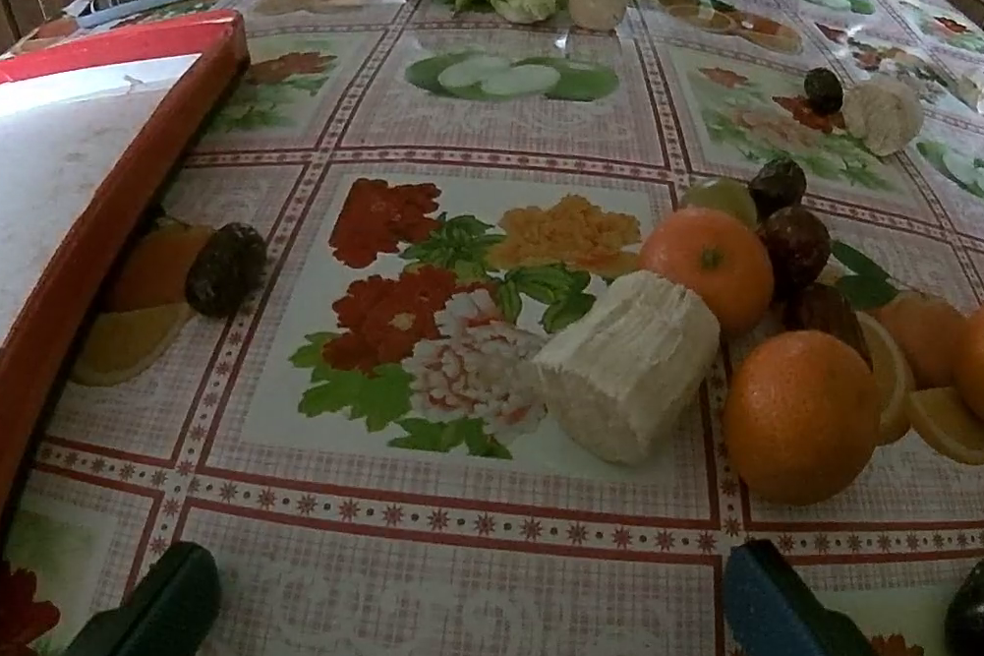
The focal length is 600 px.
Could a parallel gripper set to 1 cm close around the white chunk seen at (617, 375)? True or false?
false

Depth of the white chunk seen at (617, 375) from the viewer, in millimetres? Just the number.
108

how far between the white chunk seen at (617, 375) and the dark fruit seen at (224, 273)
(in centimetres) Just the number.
10.0

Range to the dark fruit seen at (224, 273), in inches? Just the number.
5.7

